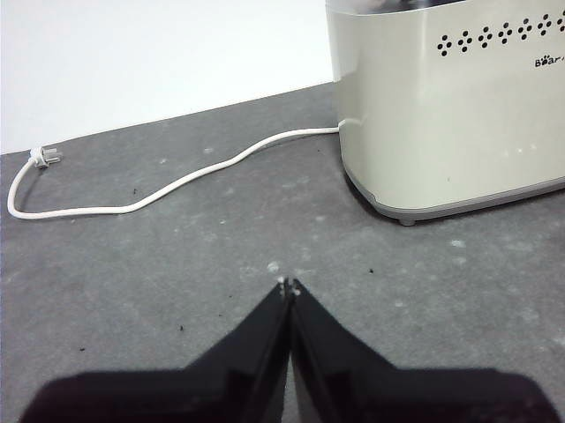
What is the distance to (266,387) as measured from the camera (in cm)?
8.7

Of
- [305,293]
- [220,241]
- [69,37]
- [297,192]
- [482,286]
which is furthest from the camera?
[69,37]

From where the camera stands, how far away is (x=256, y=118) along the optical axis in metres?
0.624

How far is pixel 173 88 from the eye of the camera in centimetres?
65.2

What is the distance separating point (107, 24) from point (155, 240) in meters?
0.396

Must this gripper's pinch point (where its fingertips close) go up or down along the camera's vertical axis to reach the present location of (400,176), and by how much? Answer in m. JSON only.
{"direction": "up", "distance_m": 0.054}

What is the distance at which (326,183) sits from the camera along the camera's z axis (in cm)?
41.4

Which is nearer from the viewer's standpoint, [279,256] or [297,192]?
[279,256]

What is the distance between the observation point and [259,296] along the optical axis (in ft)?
0.962

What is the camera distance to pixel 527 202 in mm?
334

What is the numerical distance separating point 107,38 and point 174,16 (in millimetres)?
105

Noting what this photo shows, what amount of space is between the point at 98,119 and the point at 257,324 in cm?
65.1

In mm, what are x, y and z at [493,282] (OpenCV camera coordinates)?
(137, 47, 270)

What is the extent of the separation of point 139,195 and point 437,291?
33.8 centimetres

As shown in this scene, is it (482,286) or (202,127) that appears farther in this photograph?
(202,127)

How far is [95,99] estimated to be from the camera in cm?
63.4

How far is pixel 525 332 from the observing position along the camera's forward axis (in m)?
0.235

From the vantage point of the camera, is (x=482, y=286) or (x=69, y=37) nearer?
(x=482, y=286)

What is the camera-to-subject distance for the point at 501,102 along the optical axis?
10.64 inches

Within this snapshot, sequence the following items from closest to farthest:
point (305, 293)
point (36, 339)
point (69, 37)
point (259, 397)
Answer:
point (259, 397)
point (305, 293)
point (36, 339)
point (69, 37)

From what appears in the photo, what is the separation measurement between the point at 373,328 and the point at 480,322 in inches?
2.53

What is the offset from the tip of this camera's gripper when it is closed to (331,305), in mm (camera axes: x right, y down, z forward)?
(29, 37, 143)

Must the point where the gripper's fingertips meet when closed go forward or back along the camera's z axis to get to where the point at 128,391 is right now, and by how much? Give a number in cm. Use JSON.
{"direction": "back", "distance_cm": 7.9}

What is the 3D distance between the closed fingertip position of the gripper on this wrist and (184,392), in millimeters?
80

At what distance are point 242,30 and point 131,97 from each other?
0.675 ft

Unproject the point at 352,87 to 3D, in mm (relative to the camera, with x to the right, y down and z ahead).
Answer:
(48, -95, 306)

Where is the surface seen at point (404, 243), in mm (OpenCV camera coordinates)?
(91, 25, 317)
